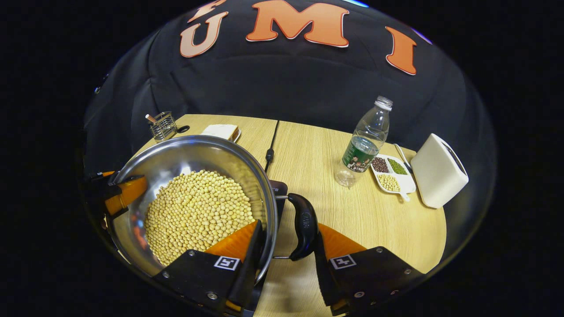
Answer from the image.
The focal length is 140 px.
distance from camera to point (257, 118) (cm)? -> approximately 61.1 centimeters
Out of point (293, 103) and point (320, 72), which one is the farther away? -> point (293, 103)
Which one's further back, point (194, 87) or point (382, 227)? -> point (194, 87)
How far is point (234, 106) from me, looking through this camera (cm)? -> approximately 56.5 centimeters
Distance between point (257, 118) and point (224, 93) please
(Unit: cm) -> approximately 20.8 centimeters
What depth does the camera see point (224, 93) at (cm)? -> approximately 51.0 centimeters
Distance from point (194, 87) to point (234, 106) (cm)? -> approximately 23.6 centimeters
